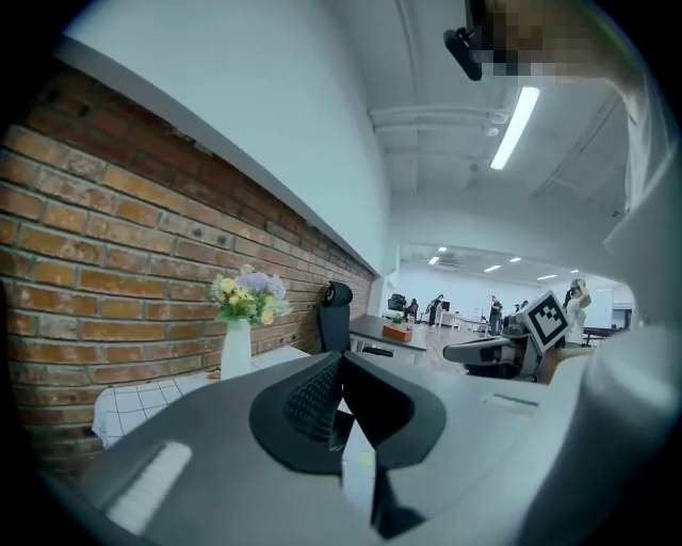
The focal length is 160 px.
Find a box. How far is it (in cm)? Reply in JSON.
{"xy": [391, 331], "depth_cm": 139.8}
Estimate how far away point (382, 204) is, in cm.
207.9
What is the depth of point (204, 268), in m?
0.402
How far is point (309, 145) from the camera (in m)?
0.562
